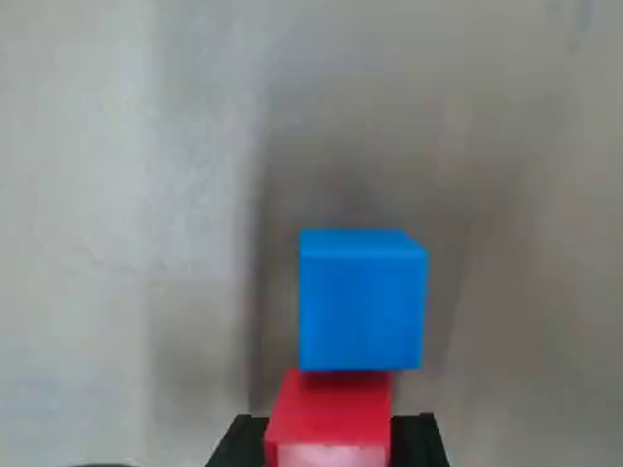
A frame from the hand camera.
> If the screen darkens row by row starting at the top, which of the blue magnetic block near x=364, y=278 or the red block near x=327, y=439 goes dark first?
The blue magnetic block.
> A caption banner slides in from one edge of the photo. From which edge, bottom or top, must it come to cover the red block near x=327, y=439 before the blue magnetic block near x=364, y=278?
Bottom.
